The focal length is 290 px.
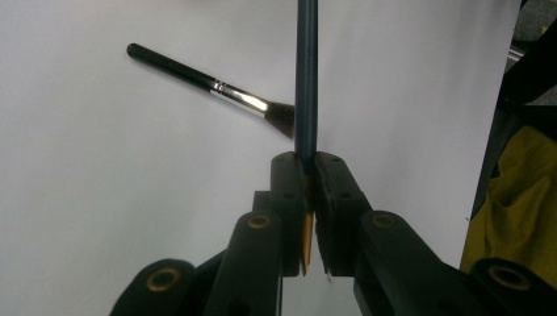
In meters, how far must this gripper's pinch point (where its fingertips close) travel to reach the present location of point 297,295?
0.114

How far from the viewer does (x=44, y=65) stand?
214 millimetres

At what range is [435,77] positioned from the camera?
250 millimetres

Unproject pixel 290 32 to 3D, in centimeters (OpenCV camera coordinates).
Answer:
(1.1, -10.9, 24.6)

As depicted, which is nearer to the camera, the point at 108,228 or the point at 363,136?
the point at 108,228

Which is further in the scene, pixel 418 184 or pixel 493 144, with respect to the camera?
pixel 493 144

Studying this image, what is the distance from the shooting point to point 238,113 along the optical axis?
8.69 inches

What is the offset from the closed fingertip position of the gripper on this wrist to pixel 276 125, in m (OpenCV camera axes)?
(-0.011, -0.032, 0.101)

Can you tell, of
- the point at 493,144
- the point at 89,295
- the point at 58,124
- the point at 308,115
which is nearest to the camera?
the point at 308,115

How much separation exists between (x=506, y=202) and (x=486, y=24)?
0.583 ft

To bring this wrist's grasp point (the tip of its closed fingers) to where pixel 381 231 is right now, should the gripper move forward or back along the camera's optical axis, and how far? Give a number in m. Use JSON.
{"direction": "back", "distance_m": 0.056}

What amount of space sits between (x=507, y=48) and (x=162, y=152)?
0.324 meters

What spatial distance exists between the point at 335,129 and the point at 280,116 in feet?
0.154

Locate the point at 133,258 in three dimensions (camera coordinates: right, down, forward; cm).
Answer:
(-9.5, 6.6, 18.5)

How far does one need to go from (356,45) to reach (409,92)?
0.202ft

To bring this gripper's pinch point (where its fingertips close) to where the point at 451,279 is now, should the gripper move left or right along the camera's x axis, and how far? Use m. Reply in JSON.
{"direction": "right", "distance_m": 0.019}

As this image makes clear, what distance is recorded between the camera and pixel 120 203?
0.635 ft

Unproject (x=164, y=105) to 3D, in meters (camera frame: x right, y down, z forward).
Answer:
(-0.086, -0.040, 0.216)

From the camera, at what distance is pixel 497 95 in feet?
0.830

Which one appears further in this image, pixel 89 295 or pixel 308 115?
pixel 89 295

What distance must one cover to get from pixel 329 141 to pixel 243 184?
7.4 cm

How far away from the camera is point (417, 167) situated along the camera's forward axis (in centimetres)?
22.5

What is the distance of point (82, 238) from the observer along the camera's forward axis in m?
0.185

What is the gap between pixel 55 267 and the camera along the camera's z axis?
0.587 feet

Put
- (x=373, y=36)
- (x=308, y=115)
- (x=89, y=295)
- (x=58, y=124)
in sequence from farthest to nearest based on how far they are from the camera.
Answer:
(x=373, y=36) > (x=58, y=124) > (x=89, y=295) > (x=308, y=115)

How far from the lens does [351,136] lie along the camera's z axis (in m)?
0.226

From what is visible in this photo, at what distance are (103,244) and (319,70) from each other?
0.673 ft
